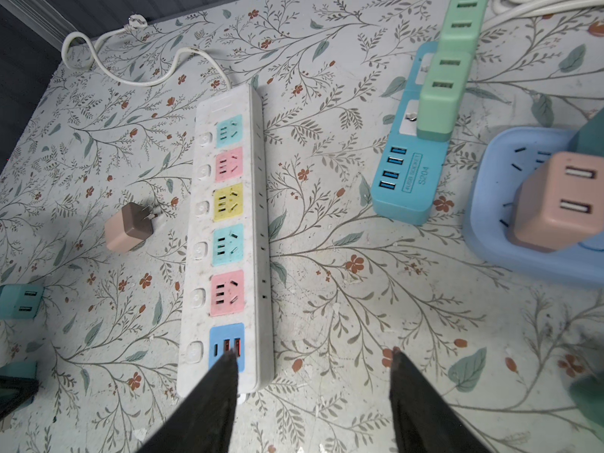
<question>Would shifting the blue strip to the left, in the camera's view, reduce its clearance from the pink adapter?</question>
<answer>No</answer>
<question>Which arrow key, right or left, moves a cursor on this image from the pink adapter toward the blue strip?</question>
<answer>Left</answer>
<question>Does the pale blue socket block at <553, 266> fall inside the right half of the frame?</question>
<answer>Yes</answer>
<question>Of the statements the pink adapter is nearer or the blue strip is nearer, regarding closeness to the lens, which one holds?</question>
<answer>The pink adapter is nearer</answer>
